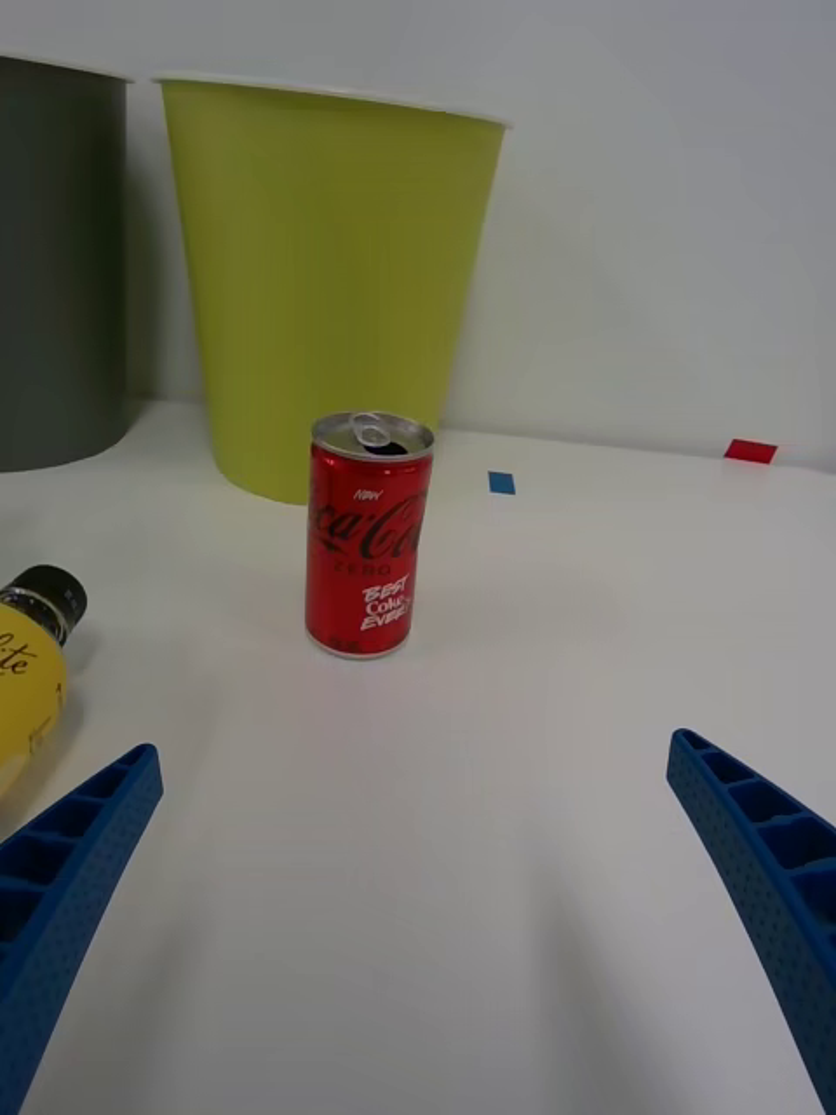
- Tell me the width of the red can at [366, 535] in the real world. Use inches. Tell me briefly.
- For the red can at [366, 535], the width is 2 in.
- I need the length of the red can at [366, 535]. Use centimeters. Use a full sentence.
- The length of the red can at [366, 535] is about 11 cm.
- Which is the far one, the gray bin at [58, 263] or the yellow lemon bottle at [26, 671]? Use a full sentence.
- Of the gray bin at [58, 263] and the yellow lemon bottle at [26, 671], the one sitting further away is the gray bin.
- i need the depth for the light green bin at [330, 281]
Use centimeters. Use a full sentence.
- The depth of the light green bin at [330, 281] is 37 cm.
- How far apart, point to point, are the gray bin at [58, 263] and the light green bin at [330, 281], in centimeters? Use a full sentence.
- The straight-line distance between the gray bin at [58, 263] and the light green bin at [330, 281] is 17 cm.
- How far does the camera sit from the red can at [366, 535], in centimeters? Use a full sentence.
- The distance from the camera to the red can at [366, 535] is 29 cm.
